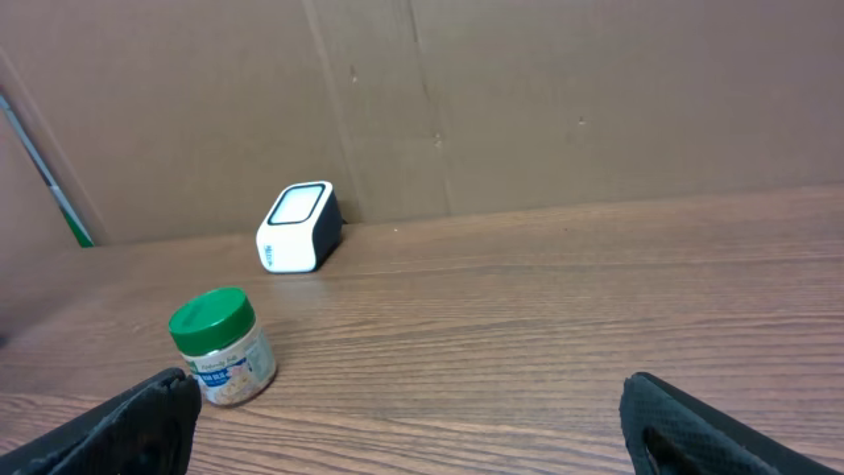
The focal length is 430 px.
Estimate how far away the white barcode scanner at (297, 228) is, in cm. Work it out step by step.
True size ≈ 12.0 cm
Endpoints: (257, 234), (342, 222)
Size in pixels = √((342 − 257)² + (234 − 222)²) = 86 px
Distance from the camera = focal length × true size ÷ size in pixels = 430 × 12.0 ÷ 86 = 60.0 cm
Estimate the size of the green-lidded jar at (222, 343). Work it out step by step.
True size ≈ 10.0 cm
Endpoints: (199, 296), (249, 397)
Size in pixels = √((249 − 199)² + (397 − 296)²) = 113 px
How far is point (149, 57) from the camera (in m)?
0.681
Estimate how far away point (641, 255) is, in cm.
45.3
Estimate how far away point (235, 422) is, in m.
0.355
